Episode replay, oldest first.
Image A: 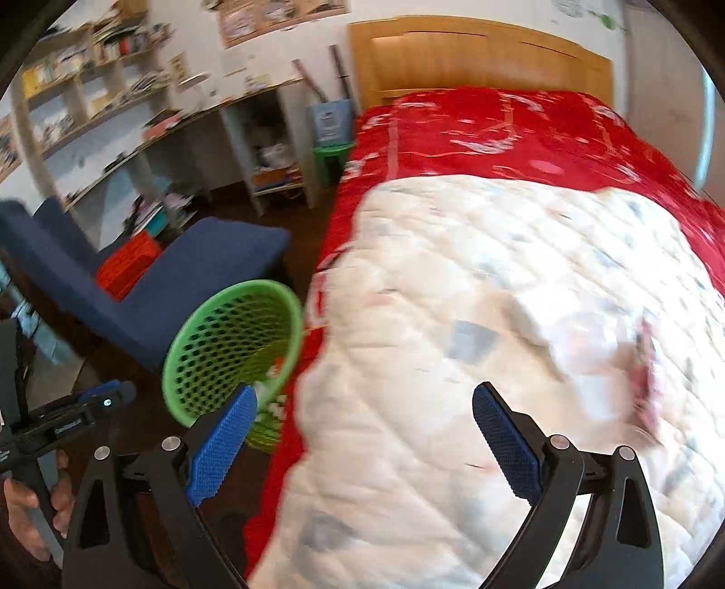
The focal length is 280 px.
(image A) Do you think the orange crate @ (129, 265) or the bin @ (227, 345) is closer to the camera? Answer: the bin
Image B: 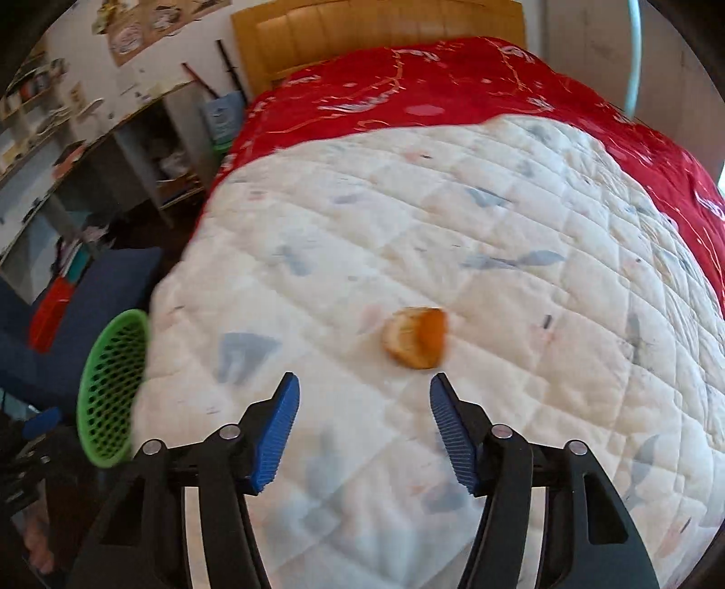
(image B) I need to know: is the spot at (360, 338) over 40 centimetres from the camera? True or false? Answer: false
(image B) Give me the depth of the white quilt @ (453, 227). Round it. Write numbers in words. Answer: twenty-four centimetres
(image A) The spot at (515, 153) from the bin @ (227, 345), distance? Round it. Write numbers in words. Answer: eighty-four centimetres
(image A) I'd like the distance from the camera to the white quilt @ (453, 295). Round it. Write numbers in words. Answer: twenty-six centimetres
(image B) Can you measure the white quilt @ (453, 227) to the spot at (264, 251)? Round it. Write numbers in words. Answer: seventeen centimetres
